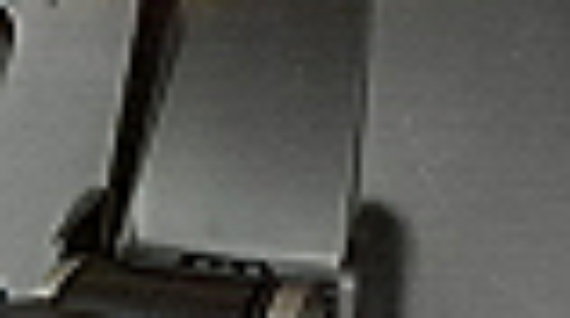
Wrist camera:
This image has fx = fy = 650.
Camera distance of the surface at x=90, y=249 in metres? Looks like 0.48 m.
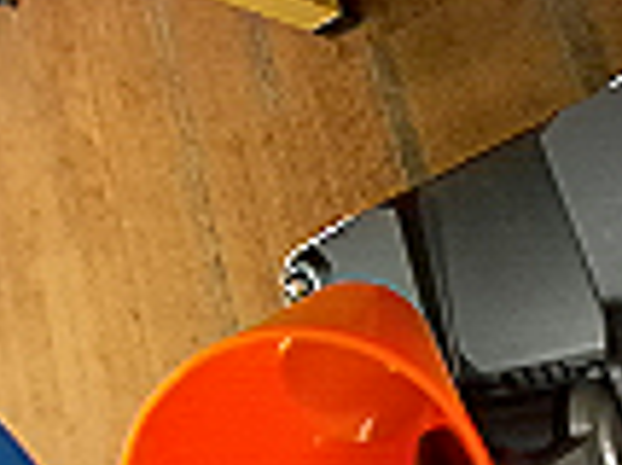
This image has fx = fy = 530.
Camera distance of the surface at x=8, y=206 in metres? Looks like 2.32 m.
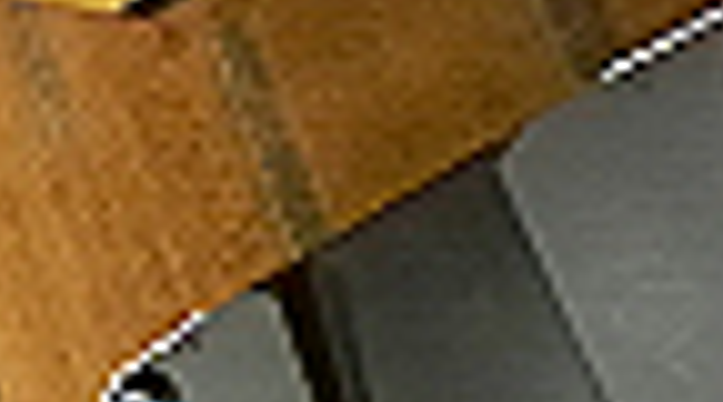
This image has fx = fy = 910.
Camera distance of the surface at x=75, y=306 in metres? Looks like 1.17 m.
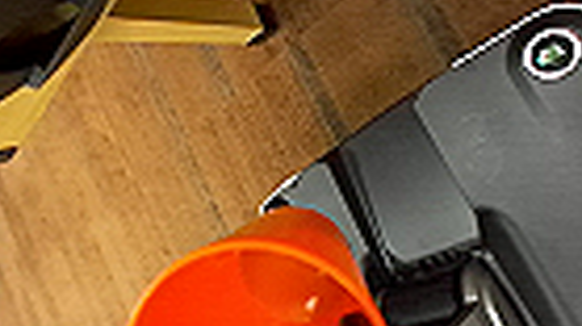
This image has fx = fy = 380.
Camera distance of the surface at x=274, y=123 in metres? Looks like 1.09 m.
